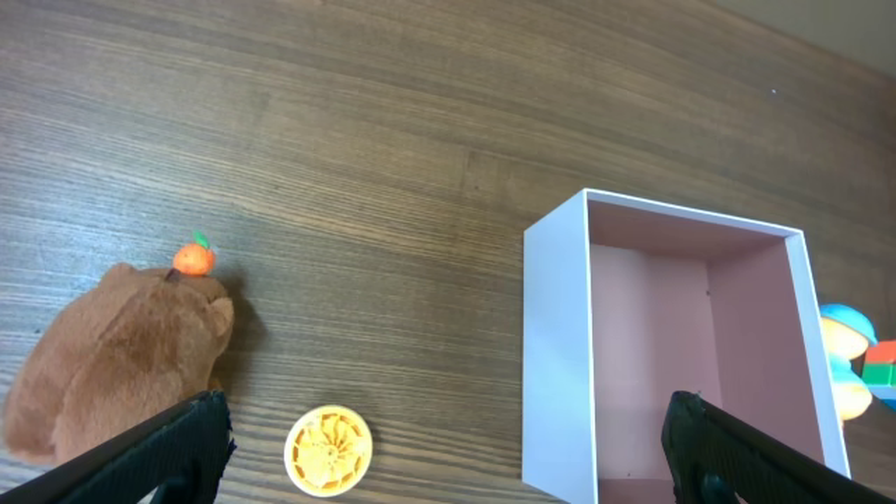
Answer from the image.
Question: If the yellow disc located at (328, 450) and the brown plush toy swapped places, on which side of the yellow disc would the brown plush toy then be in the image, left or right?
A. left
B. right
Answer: B. right

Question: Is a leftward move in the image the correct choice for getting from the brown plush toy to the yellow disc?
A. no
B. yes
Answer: A. no

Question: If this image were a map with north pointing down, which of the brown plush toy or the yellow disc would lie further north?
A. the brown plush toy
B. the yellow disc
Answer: B. the yellow disc

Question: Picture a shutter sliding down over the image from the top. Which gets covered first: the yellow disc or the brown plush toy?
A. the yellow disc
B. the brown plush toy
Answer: B. the brown plush toy

